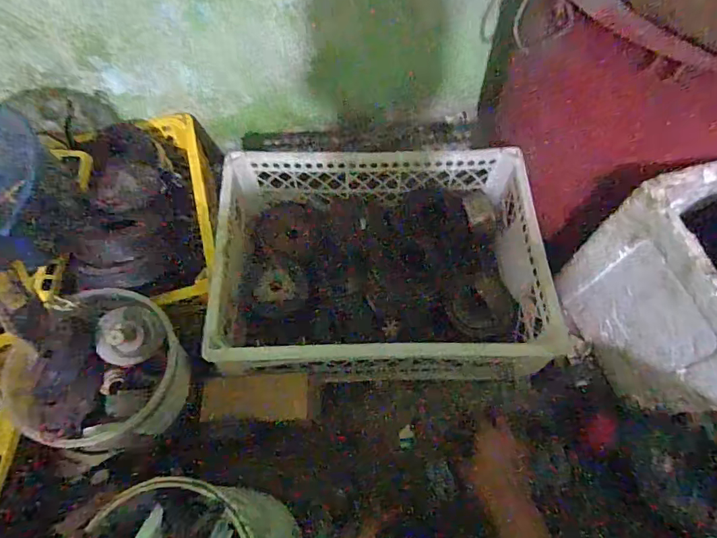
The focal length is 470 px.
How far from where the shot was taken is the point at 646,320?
56.3 centimetres

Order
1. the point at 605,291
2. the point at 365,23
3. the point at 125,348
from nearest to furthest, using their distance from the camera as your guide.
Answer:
1. the point at 125,348
2. the point at 605,291
3. the point at 365,23

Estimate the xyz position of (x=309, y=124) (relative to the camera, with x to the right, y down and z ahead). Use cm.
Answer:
(-8.3, -24.7, 79.7)

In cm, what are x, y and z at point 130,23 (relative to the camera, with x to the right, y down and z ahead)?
(-29.1, -31.4, 59.7)

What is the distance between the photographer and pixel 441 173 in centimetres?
69.2

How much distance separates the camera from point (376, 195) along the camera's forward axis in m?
0.701

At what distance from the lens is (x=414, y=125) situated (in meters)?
0.867

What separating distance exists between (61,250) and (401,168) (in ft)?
1.504

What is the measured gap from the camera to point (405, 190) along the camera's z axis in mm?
699

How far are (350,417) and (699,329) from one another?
418 mm

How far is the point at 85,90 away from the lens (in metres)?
0.648

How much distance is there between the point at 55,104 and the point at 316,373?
519 mm

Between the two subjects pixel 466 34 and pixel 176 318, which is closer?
pixel 176 318

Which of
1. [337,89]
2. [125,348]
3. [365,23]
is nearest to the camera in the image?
[125,348]

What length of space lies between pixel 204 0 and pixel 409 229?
406 millimetres

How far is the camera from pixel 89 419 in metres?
0.459

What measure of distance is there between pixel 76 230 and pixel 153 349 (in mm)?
191

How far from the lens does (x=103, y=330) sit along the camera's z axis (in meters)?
0.489

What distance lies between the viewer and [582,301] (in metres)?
0.668

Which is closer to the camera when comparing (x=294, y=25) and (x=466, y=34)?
(x=294, y=25)

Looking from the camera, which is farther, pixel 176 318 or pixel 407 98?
pixel 407 98

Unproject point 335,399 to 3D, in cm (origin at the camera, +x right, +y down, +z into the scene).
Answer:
(-3.1, 17.7, 63.2)

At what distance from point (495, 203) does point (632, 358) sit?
0.274m
